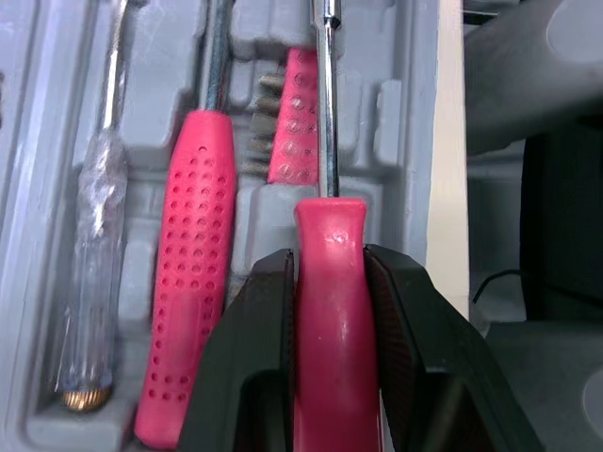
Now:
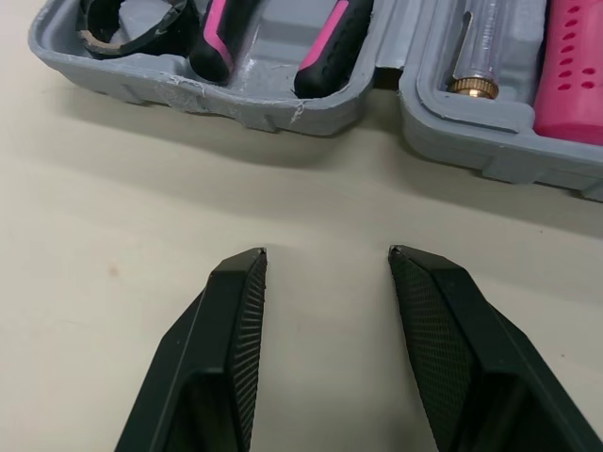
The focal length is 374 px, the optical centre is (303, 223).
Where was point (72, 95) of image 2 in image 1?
out of view
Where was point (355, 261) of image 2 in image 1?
out of view
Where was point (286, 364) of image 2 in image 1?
out of view
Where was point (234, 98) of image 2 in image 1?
out of view
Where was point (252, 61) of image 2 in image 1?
out of view
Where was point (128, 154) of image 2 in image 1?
out of view
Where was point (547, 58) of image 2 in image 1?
[153, 338]
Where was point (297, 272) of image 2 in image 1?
out of view
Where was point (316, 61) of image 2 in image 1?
out of view
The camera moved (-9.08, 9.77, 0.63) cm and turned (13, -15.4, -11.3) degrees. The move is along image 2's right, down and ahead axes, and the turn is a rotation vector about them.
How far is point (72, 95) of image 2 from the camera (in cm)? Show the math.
Match in image 1: out of view, so can't triangulate
Depth by eye ≈ 14.6 cm
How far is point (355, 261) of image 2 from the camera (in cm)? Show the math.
Match in image 1: out of view, so can't triangulate
Depth by eye ≈ 10.4 cm
